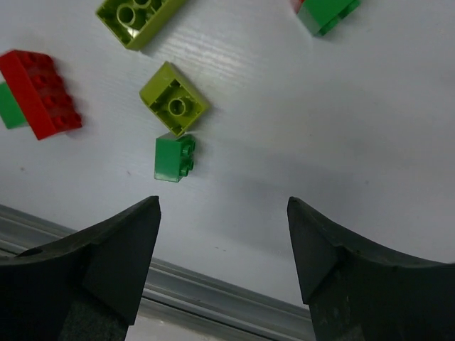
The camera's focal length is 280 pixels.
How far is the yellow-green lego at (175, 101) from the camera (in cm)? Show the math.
Real size ≈ 4.4 cm
Opposite edges: (152, 77), (194, 121)
Apparent size = sqrt((194 - 152)^2 + (121 - 77)^2) = 61 px
Depth = focal length * real size / apparent size = 280 * 4.4 / 61 = 20.2 cm
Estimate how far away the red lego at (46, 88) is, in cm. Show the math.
Real size ≈ 3.7 cm
Opposite edges: (18, 103), (63, 80)
Apparent size = sqrt((63 - 18)^2 + (103 - 80)^2) = 51 px
Depth = focal length * real size / apparent size = 280 * 3.7 / 51 = 20.3 cm
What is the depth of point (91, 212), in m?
0.260
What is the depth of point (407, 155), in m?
0.215
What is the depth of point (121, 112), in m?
0.230
